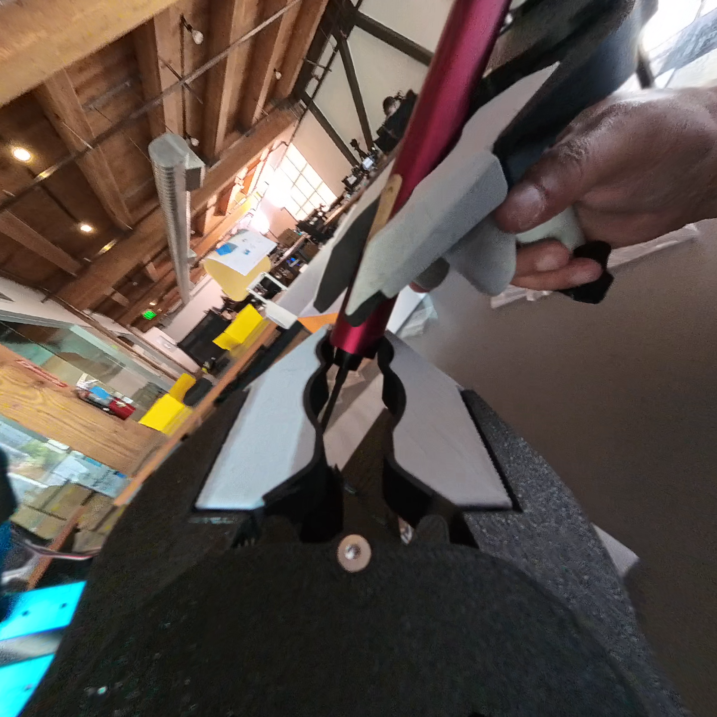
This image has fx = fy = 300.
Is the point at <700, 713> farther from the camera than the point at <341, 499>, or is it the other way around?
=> the point at <341, 499>
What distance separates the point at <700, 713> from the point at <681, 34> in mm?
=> 3819 mm
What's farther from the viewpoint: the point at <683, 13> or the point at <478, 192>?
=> the point at <683, 13>
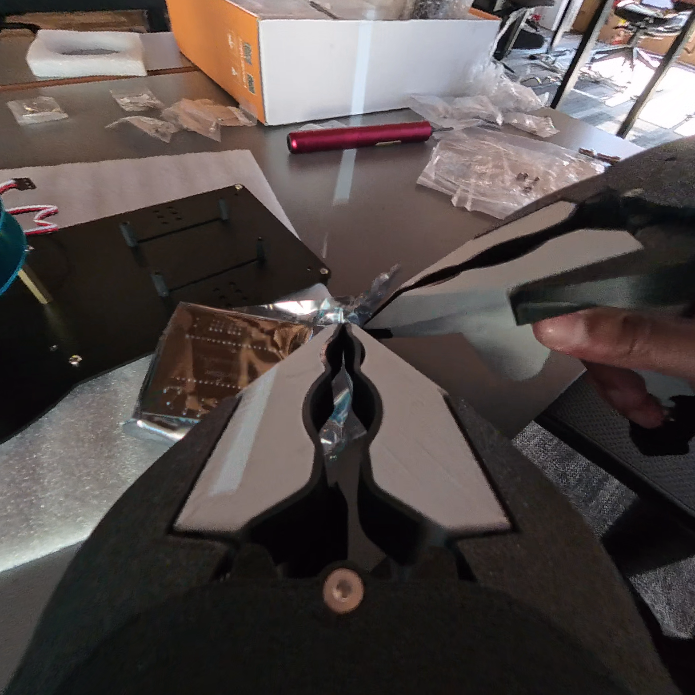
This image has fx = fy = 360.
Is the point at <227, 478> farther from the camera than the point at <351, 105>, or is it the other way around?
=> the point at <351, 105>
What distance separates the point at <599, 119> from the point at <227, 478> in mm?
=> 3684 mm
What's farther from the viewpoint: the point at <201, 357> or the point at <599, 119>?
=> the point at <599, 119>
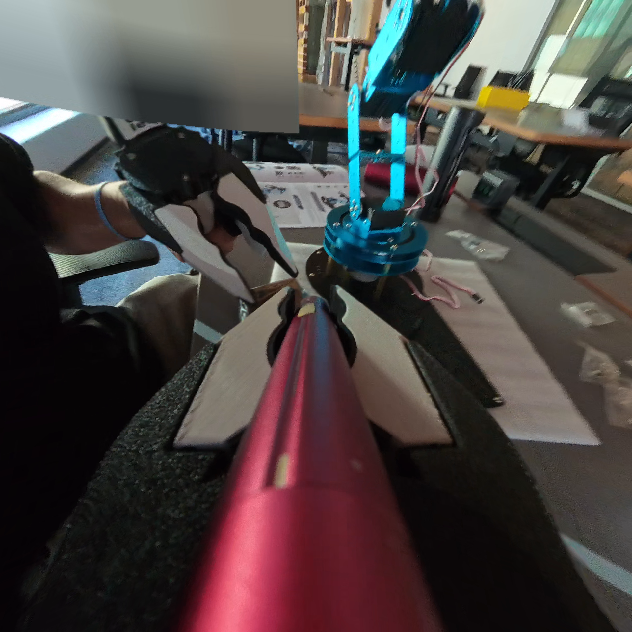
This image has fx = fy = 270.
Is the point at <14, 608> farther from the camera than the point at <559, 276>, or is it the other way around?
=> the point at <559, 276>
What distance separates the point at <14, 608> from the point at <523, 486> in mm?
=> 349 mm
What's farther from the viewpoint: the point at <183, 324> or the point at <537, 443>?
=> the point at <183, 324>
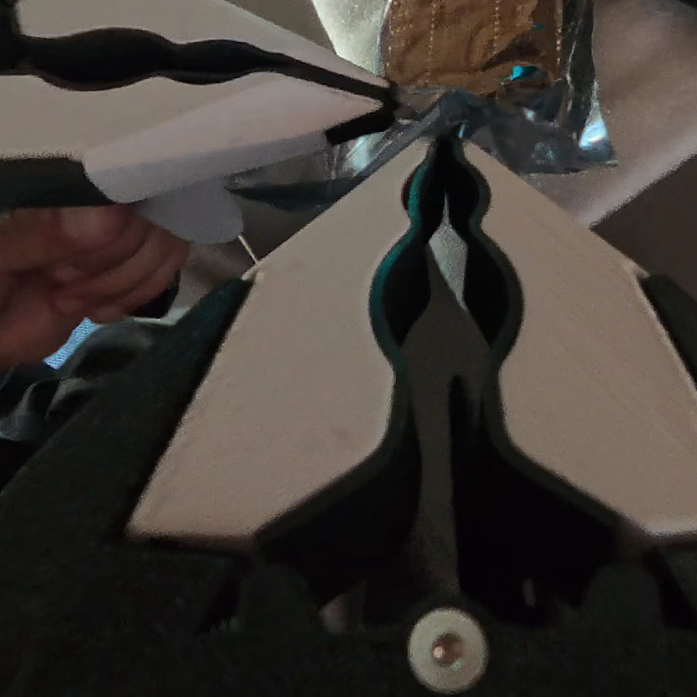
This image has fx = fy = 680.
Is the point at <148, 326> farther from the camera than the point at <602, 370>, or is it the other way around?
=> the point at <148, 326>
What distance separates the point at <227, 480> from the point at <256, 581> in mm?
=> 12 mm
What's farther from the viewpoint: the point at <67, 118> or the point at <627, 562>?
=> the point at <67, 118>
